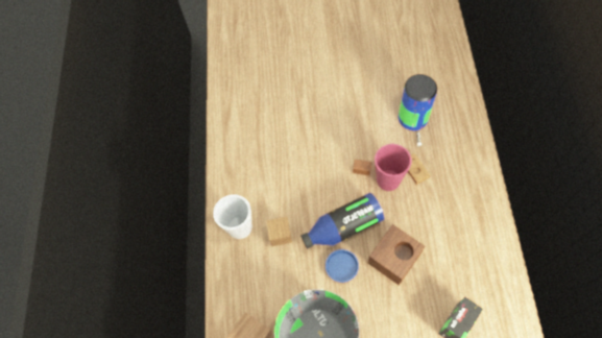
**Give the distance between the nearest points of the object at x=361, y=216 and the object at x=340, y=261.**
1cm

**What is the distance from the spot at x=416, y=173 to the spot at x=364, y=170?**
11cm

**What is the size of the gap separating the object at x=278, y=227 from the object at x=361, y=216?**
2cm

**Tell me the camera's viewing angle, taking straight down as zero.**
26 degrees

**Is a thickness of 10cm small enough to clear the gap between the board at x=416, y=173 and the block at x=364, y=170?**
no

